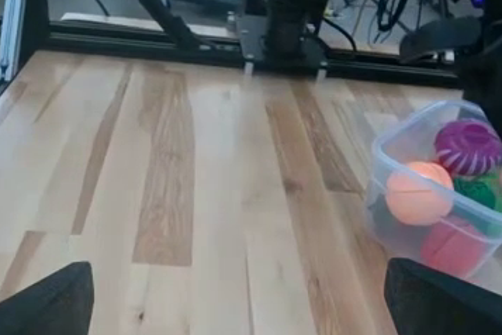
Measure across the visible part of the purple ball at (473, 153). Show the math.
Real span ≈ 5.3 cm
Opposite edges: (445, 125), (489, 169)
Apparent span = sqrt((489 - 445)^2 + (169 - 125)^2) = 62 px
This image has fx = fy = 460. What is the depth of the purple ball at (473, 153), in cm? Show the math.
Depth = focal length * real span / apparent span = 460 * 5.3 / 62 = 39.3 cm
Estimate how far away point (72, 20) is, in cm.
70.0
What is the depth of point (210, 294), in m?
0.331
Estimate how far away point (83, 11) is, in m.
0.770
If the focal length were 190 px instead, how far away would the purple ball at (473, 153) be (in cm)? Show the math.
Depth = focal length * real span / apparent span = 190 * 5.3 / 62 = 16.2 cm
